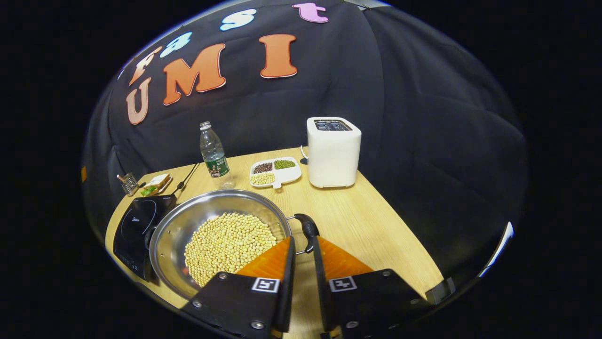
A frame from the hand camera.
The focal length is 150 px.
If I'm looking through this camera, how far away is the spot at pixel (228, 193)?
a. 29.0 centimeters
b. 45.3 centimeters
a
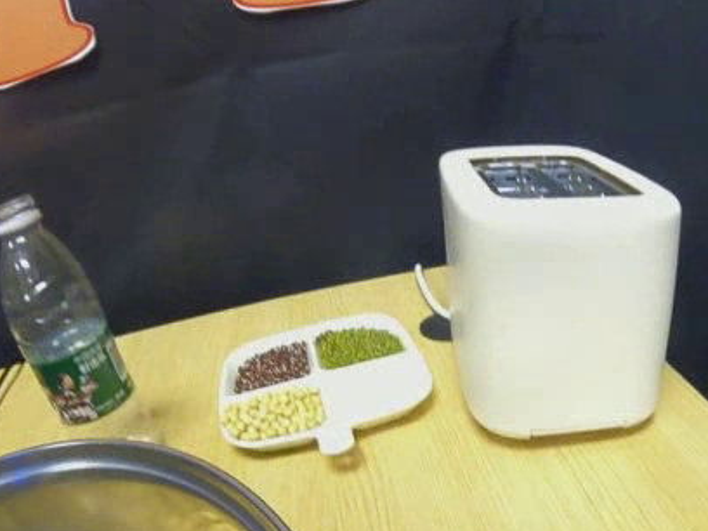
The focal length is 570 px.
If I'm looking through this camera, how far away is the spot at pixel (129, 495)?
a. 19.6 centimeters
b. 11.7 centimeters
a
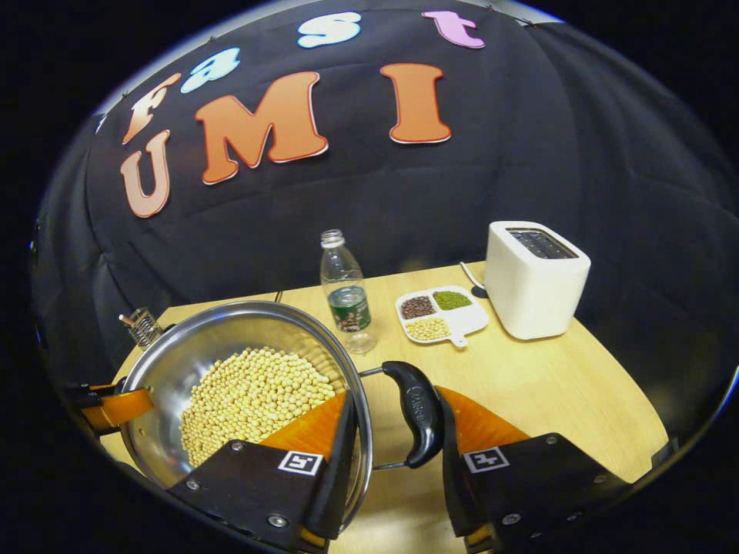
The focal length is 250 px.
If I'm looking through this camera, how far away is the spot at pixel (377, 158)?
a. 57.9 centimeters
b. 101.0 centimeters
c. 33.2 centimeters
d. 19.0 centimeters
a
